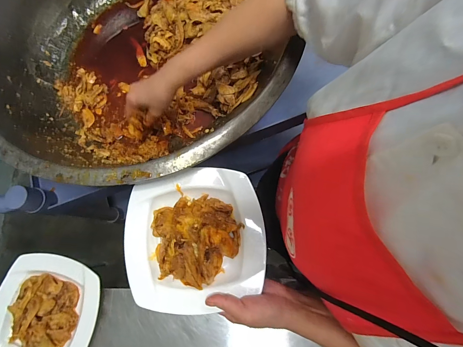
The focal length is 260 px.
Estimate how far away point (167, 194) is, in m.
0.351
